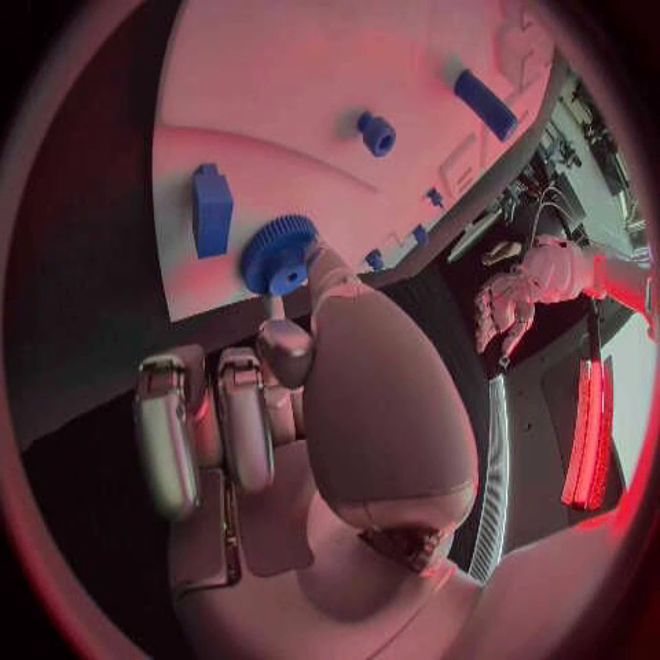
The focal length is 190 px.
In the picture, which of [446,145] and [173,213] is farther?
[446,145]

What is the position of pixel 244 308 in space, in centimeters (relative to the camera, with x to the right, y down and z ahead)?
(-8.1, -1.7, 17.6)

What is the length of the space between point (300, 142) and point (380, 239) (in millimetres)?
182

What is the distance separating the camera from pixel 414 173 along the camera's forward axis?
13.3 centimetres

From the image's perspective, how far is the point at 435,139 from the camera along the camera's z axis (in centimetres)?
9.8

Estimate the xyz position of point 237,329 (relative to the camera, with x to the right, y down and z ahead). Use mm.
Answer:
(-104, -1, 206)

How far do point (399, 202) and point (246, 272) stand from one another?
15.8 cm

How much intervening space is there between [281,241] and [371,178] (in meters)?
0.068

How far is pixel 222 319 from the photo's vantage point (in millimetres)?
168

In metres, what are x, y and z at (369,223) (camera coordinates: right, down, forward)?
(0.045, -0.086, 0.172)

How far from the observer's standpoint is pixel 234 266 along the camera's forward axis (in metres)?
0.117

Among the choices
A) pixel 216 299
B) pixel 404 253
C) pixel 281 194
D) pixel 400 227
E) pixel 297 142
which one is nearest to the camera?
pixel 297 142

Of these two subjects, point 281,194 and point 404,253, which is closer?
point 281,194

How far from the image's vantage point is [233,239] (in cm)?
9.7

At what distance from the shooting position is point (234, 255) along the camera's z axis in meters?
0.108

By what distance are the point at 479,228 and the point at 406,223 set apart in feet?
5.044

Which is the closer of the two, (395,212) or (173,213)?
(173,213)

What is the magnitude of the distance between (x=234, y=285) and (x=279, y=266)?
45mm

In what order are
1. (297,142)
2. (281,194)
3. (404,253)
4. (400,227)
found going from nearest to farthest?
1. (297,142)
2. (281,194)
3. (400,227)
4. (404,253)

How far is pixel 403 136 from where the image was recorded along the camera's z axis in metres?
0.083

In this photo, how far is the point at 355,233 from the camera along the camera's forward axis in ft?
0.573

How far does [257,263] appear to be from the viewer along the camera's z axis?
113 millimetres

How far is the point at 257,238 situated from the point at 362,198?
86 mm
